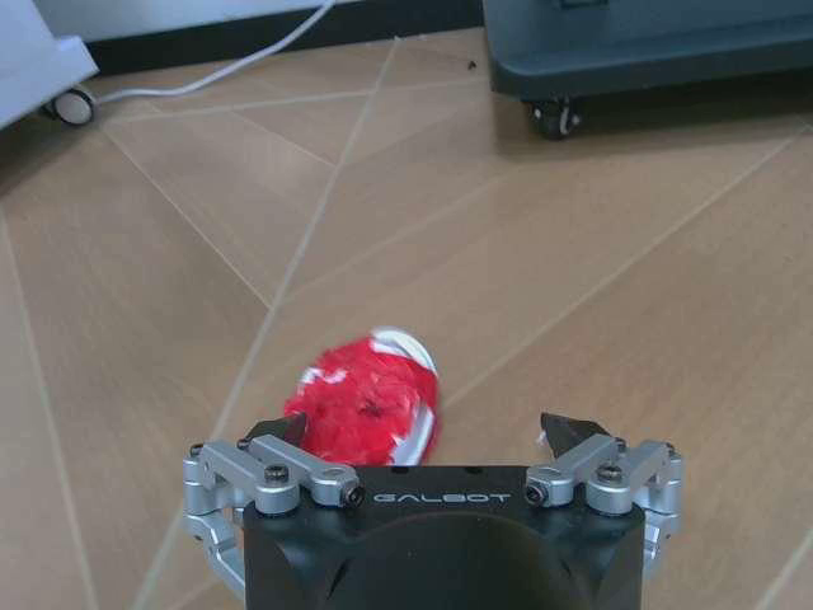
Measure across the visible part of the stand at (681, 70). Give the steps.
Real size ≈ 20.7 cm
Opposite edges: (489, 70), (789, 70)
Apparent size = 789 - 489 = 300 px
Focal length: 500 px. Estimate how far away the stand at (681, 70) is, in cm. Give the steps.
Depth = focal length × real size / apparent size = 500 × 20.7 / 300 = 34.5 cm
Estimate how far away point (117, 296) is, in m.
0.371
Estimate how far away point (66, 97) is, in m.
0.672
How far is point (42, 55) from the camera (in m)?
0.593
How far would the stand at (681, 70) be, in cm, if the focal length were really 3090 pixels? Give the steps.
Depth = focal length × real size / apparent size = 3090 × 20.7 / 300 = 213.2 cm
